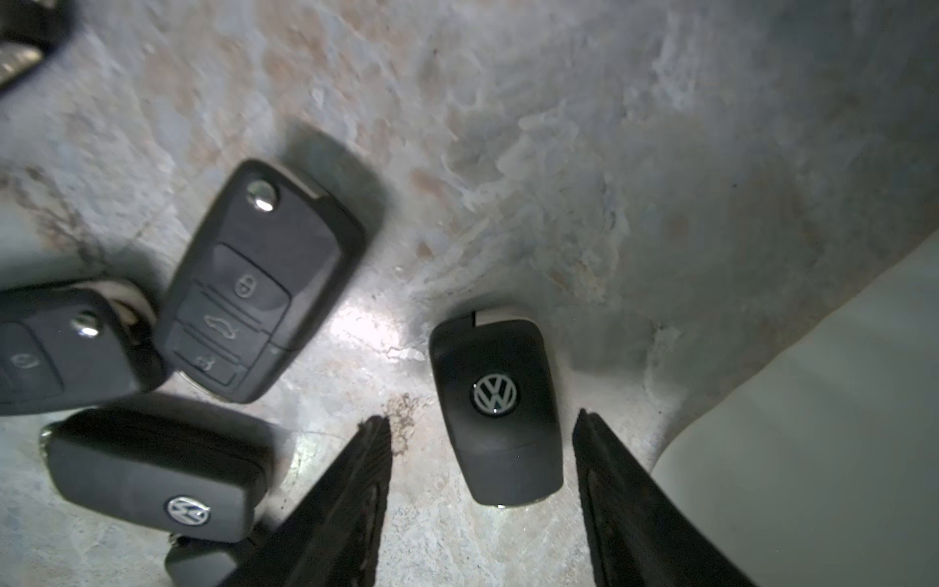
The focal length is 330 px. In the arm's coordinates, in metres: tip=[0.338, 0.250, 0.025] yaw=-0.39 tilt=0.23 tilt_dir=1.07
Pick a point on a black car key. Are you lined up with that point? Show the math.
Black car key: pixel (275, 251)
Spot straight below the gripper: (475, 472)
Offset right in the picture ≈ -0.052 m
Offset up in the picture ≈ 0.061 m
Picture right, in the arm's axes = (cos(yaw), sin(yaw)) = (cos(-0.39), sin(-0.39)) = (0.925, -0.380)
Picture up, in the arm's axes = (-sin(yaw), cos(yaw)) = (0.380, 0.925)
Move = offset right × picture right + offset up × picture up = -0.052 × (0.925, -0.380) + 0.061 × (0.380, 0.925) = (-0.025, 0.076) m
Target = tip + move = (0.338, 0.250) + (-0.025, 0.076) = (0.313, 0.326) m
Length of the move = √((-0.025)² + 0.076²) = 0.080 m
Lined up (within 0.02 m)? 0.080 ≥ 0.02, so no
